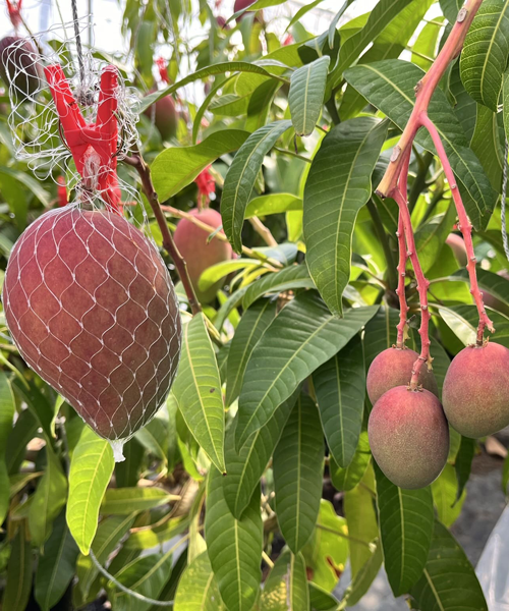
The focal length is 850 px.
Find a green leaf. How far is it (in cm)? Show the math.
Position in the image: (338, 201)
Edge pixels: (330, 309), (354, 119)
Apparent size = sqrt((354 - 330)**2 + (309 - 119)**2) = 192 px
Real size ~ 15.2 cm
Distance = focal length * real size / apparent size = 850 * 15.2 / 192 = 67.3 cm
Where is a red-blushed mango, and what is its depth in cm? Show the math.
Position in the image: (409, 437)
Edge pixels: (400, 386), (417, 487)
Apparent size = sqrt((417 - 400)**2 + (487 - 386)**2) = 102 px
Real size ~ 6.8 cm
Distance = focal length * real size / apparent size = 850 * 6.8 / 102 = 56.7 cm
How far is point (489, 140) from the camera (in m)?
0.688
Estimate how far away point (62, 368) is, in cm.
57.7
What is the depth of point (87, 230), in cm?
57.4
